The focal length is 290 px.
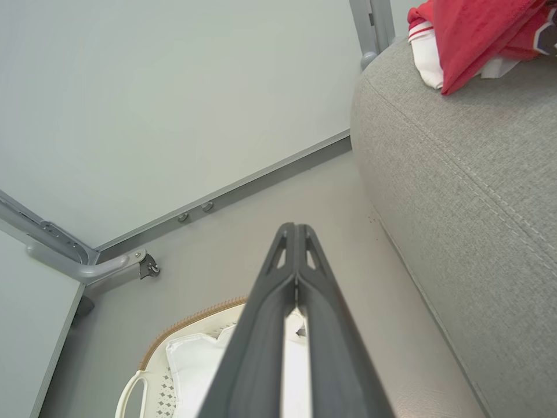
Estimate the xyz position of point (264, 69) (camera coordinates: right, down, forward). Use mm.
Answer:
(-28, -296, 604)

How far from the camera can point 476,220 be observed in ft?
0.646

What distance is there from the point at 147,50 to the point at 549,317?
68.1 cm

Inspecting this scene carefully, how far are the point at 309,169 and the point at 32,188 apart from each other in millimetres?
721

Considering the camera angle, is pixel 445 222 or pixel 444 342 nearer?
pixel 445 222

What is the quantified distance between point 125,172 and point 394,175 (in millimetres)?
668

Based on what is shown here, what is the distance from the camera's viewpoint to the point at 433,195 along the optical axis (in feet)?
0.775

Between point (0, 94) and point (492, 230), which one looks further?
point (0, 94)

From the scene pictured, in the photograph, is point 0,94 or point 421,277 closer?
point 421,277

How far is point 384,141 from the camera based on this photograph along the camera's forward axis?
30.9 centimetres

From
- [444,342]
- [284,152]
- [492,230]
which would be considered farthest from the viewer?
[284,152]

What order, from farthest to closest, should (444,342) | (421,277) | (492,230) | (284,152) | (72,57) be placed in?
1. (284,152)
2. (72,57)
3. (444,342)
4. (421,277)
5. (492,230)

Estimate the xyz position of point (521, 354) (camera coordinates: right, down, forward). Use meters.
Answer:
(0.151, 0.090, 0.168)

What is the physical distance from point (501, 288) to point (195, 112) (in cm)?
63.5

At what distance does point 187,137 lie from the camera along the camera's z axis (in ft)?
2.245

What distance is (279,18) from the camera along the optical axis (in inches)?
21.49

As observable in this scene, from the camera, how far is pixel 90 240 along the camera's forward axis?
863mm

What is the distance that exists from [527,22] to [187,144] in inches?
25.49

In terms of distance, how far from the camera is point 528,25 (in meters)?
0.180

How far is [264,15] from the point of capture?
0.541 metres

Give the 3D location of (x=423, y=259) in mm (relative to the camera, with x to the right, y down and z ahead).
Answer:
(146, 51, 283)

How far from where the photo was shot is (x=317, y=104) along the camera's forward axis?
66.8cm

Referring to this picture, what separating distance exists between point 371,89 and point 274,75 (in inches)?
12.76
